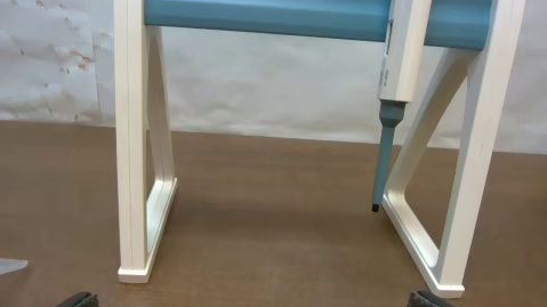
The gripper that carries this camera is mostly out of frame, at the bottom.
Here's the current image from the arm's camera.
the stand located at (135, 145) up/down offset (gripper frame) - Down 0.041 m.
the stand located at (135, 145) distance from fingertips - 0.225 m.
